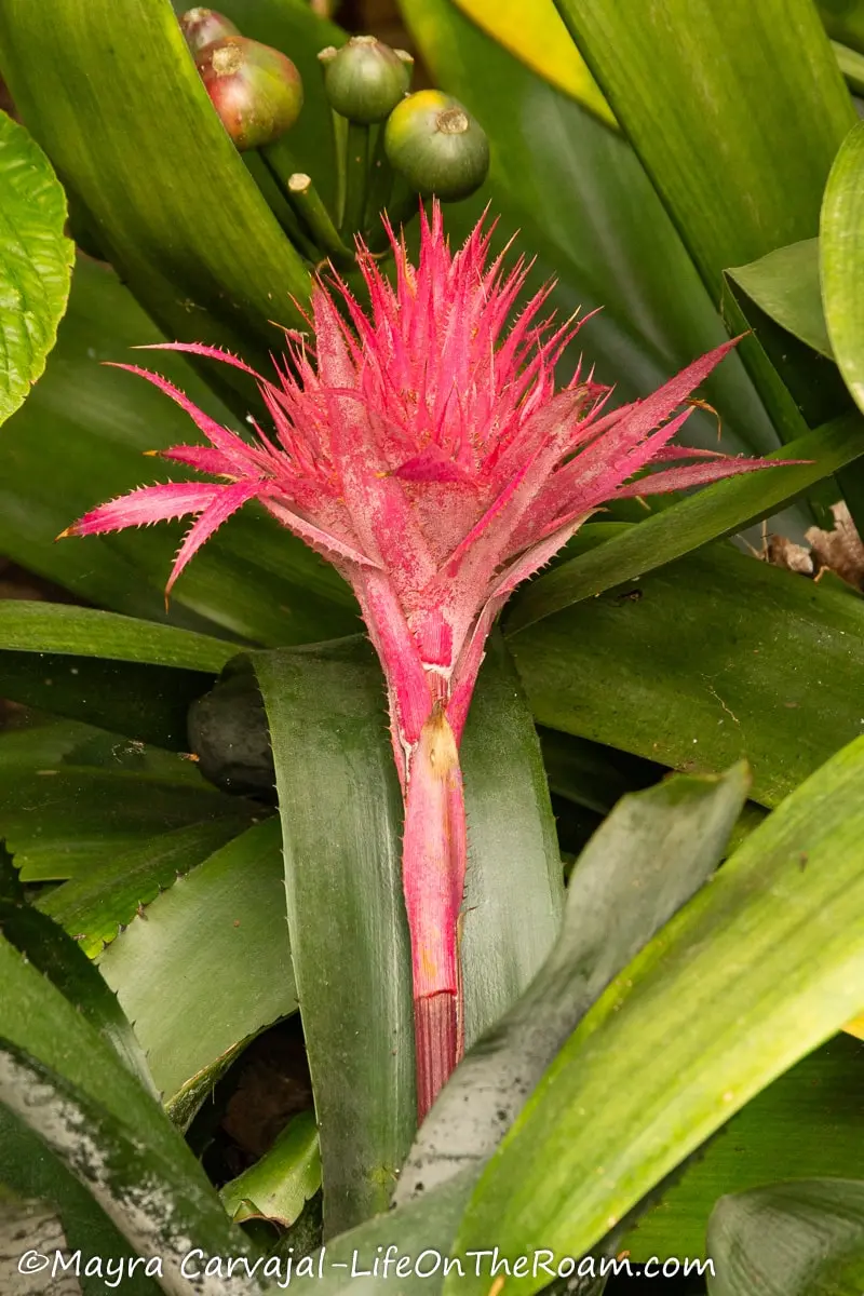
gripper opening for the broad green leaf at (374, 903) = 7 centimetres
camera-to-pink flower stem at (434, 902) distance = 43 centimetres
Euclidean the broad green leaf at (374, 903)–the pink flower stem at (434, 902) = 3 centimetres
